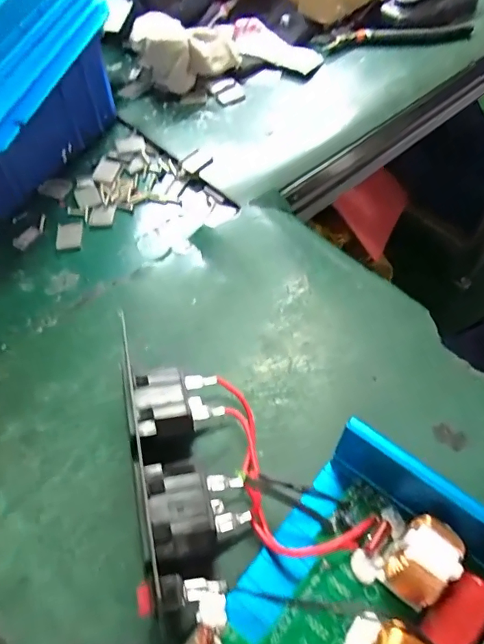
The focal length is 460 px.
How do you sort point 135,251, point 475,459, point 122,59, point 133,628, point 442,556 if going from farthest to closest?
point 122,59, point 135,251, point 475,459, point 133,628, point 442,556

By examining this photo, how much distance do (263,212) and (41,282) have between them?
0.550ft

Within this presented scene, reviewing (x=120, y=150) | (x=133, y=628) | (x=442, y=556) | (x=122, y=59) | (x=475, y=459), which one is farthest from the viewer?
(x=122, y=59)

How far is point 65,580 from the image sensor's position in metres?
0.208

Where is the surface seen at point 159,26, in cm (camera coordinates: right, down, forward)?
(-7.3, -26.2, 40.5)

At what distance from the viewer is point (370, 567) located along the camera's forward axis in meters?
0.194

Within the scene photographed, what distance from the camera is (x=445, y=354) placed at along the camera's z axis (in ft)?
0.911

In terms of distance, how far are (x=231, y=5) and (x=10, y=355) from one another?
448 mm

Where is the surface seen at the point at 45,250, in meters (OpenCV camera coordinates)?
(-0.147, -0.053, 0.335)

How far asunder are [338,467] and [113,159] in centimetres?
30.7

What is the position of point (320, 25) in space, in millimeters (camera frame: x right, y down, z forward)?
(79, -299, 471)

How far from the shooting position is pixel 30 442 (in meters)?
0.248

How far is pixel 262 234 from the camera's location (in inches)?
13.24

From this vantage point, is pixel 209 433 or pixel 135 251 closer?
pixel 209 433

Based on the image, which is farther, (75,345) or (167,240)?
(167,240)

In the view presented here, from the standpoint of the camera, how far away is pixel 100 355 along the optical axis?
28.2cm

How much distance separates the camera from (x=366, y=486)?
216mm

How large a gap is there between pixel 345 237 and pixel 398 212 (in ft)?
0.559

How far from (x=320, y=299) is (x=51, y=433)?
0.182 m

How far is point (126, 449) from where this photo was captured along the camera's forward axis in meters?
0.247

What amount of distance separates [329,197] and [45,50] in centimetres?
25.4

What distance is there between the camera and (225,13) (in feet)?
1.665

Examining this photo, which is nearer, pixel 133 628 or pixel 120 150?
pixel 133 628
